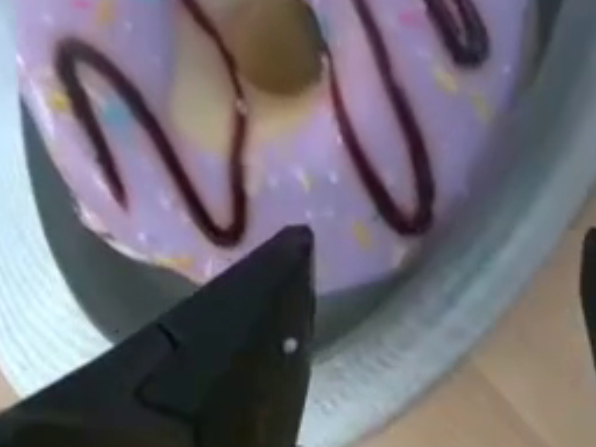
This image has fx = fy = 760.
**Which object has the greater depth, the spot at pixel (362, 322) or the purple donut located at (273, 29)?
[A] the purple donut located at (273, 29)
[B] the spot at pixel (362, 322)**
B

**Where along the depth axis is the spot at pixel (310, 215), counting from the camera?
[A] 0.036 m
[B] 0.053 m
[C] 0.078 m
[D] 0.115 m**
D

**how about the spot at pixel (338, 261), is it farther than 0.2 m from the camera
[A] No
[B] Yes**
A

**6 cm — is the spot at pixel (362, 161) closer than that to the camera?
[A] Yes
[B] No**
B

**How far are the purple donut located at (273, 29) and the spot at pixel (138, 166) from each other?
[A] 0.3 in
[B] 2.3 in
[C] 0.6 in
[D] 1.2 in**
D

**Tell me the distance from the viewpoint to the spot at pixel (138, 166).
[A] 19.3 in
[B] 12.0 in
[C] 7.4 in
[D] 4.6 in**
D

